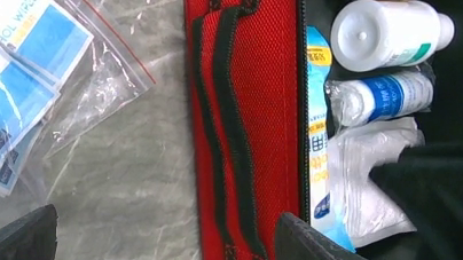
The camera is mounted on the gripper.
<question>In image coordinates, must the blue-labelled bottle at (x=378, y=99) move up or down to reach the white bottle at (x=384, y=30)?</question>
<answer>up</answer>
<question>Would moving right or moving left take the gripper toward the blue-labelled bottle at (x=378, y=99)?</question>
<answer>right</answer>
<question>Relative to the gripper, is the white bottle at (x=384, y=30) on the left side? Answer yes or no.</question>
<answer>no</answer>
